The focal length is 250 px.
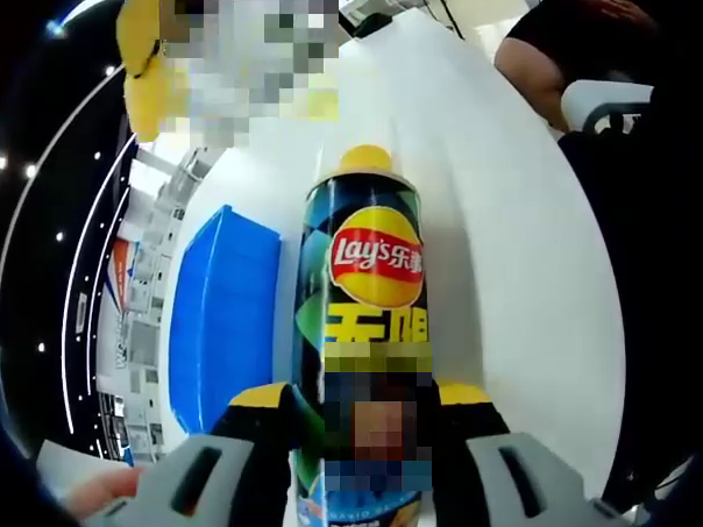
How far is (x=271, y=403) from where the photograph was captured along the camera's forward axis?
8.1cm

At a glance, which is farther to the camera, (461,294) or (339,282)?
(461,294)

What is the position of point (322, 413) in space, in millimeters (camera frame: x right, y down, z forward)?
(-11, 55, 78)

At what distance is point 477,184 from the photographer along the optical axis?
0.135m

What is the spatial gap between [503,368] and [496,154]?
13.1 centimetres

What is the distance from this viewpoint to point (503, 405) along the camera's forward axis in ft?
0.297

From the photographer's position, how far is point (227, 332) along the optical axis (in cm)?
17.8

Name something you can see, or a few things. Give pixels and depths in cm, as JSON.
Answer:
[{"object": "white table", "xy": [492, 215], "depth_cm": 12.4}]

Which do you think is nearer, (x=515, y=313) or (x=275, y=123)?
(x=515, y=313)

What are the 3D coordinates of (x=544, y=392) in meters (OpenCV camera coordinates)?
(0.093, 0.063, 0.079)

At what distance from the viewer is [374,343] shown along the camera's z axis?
0.281 feet

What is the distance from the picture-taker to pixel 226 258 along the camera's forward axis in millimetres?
193

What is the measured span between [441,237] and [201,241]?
0.854 ft

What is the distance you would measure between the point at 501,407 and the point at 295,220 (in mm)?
242

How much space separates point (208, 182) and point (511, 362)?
0.944m

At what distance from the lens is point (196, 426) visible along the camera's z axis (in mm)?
166

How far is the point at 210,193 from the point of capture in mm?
638

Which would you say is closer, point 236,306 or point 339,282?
point 339,282
